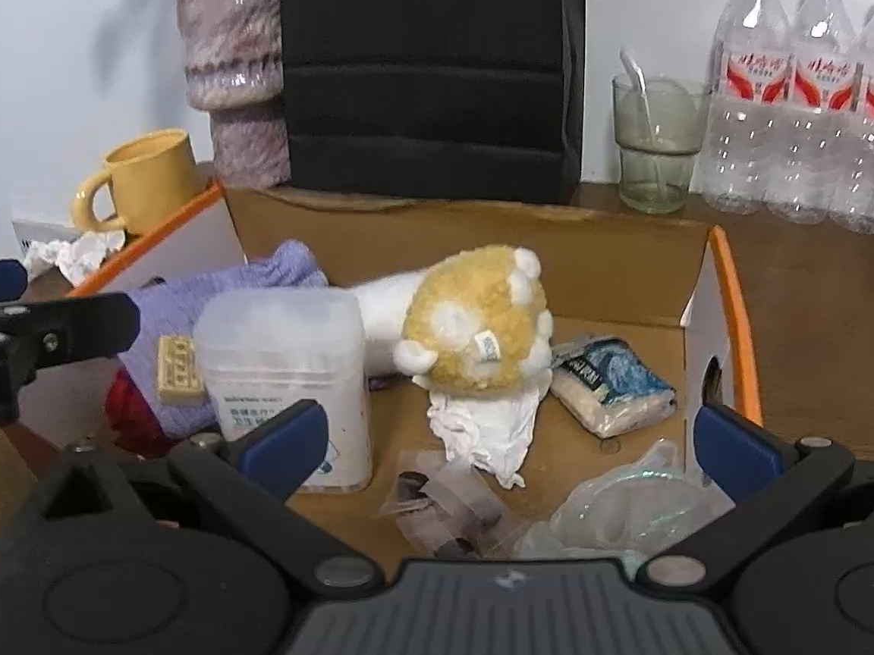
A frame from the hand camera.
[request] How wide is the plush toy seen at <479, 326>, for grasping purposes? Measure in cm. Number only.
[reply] 6.3
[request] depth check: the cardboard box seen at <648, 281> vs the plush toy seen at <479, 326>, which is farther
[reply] cardboard box
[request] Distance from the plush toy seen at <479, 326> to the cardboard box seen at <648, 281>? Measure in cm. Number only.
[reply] 14.2
